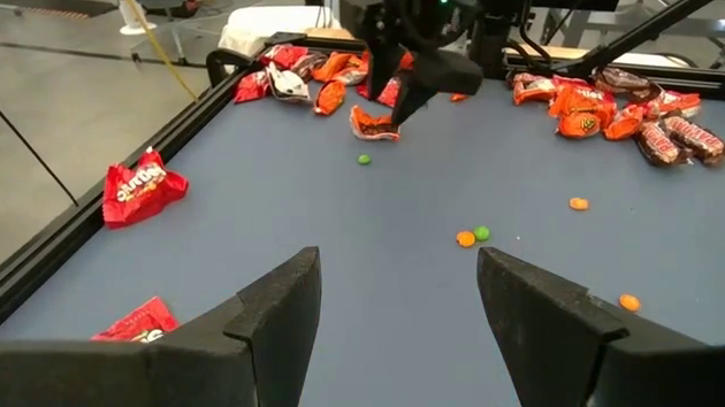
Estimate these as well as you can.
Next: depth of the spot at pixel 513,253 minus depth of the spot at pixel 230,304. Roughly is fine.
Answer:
How much farther the spot at pixel 513,253 is than the spot at pixel 230,304 from the camera: 10 inches.
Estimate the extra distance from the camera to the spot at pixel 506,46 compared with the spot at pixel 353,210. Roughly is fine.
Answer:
The offset in depth of the spot at pixel 506,46 relative to the spot at pixel 353,210 is 9 inches.
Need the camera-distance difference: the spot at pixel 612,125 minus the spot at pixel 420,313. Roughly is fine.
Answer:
Measured from the camera, the spot at pixel 612,125 sits behind the spot at pixel 420,313 by 7 inches.
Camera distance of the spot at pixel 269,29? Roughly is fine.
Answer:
Along the camera's viewing axis, the spot at pixel 269,29 is 60 inches out.
